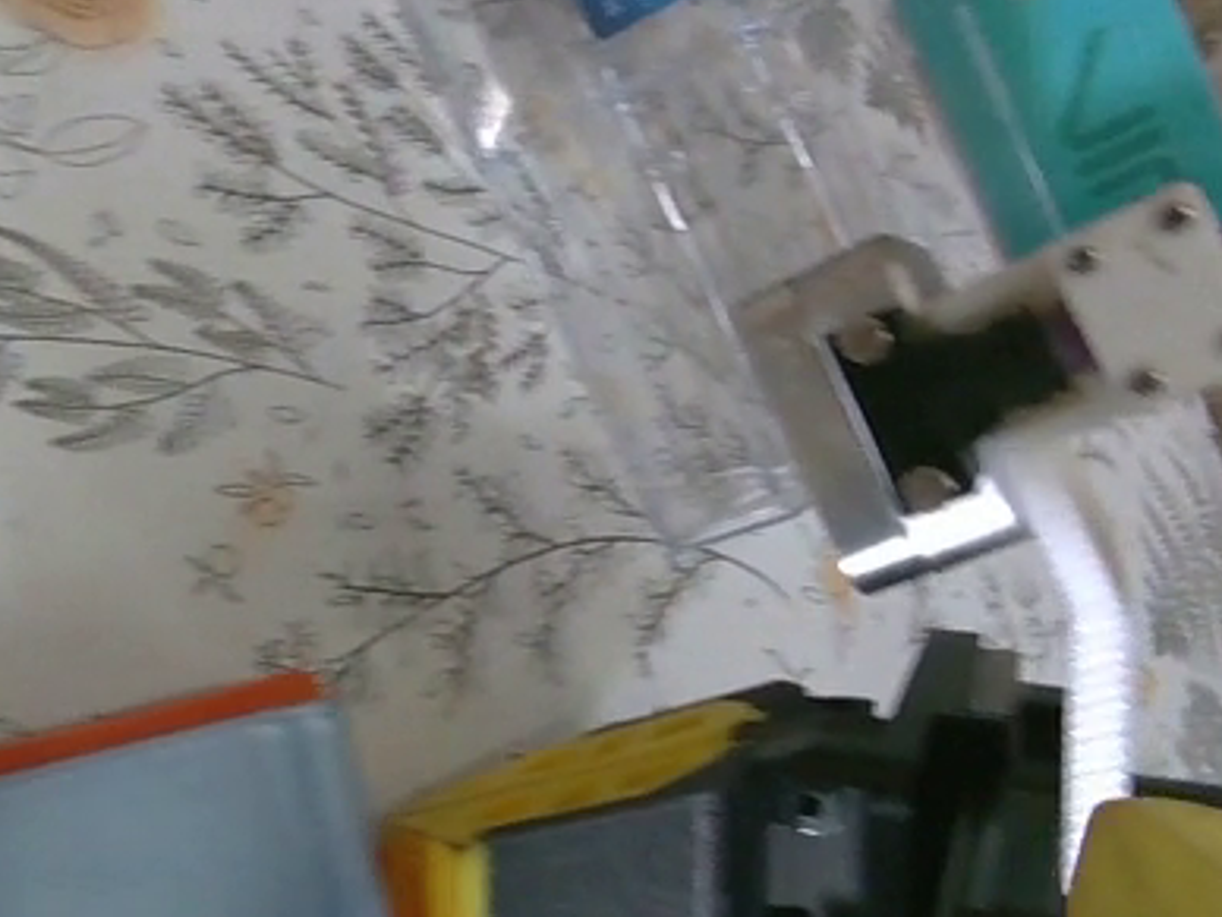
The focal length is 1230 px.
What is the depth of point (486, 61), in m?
0.285
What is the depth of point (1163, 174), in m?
0.273
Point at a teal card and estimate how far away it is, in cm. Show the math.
Pixel: (1066, 74)
Edges: (960, 145), (1192, 40)
Size in the image = √((1192 − 960)² + (145 − 40)²) = 255 px
True size ≈ 5.4 cm
Depth = focal length × true size / size in the image = 1230 × 5.4 / 255 = 26.0 cm
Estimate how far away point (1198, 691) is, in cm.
47.3
